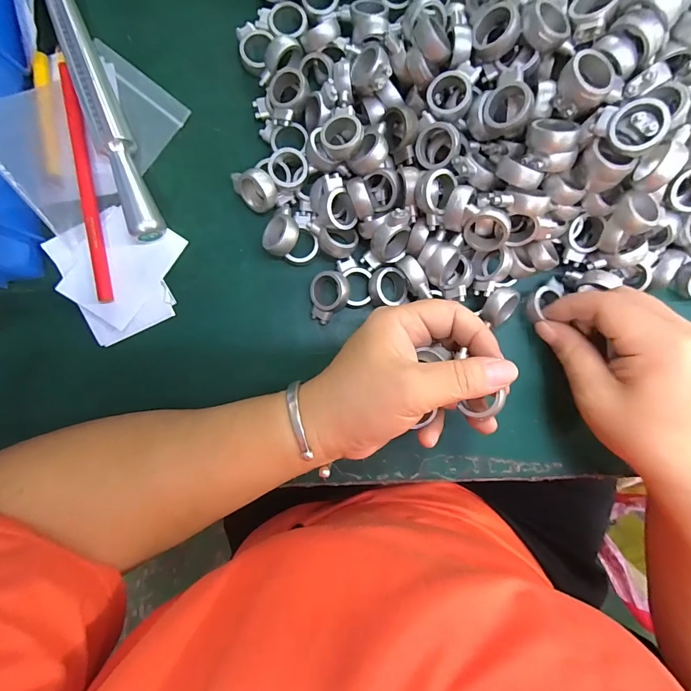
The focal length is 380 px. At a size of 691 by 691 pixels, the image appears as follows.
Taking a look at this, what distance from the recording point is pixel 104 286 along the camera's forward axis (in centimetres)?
24.9

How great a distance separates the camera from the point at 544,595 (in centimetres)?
20.9

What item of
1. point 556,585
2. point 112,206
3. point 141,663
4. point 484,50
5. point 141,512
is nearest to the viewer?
point 141,663

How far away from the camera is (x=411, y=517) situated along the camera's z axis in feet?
1.00

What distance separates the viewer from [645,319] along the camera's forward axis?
0.20m

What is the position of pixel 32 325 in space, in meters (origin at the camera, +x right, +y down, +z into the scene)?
(-0.219, -0.014, 0.269)

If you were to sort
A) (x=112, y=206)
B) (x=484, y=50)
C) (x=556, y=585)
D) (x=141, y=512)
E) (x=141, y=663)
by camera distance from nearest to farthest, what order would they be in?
(x=141, y=663) < (x=141, y=512) < (x=484, y=50) < (x=112, y=206) < (x=556, y=585)

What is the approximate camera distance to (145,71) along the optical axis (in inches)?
10.17

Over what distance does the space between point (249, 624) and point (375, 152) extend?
24.9cm

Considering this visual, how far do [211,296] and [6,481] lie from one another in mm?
145

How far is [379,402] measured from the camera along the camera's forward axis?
182 mm

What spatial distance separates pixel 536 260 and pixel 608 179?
5.6 cm

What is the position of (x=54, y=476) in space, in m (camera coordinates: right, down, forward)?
(-0.145, 0.065, 0.192)

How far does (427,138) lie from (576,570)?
1.299 feet

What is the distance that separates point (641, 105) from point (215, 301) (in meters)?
0.27

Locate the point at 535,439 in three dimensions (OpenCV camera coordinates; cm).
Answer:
(13.2, 6.5, 26.8)

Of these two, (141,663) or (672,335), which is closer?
(141,663)

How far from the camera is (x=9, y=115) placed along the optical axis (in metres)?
0.23

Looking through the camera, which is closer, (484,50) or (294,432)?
(294,432)

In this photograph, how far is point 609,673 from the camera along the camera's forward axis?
178 millimetres

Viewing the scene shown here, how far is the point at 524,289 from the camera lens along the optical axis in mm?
267

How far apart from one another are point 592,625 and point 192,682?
194mm

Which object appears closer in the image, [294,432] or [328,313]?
[294,432]
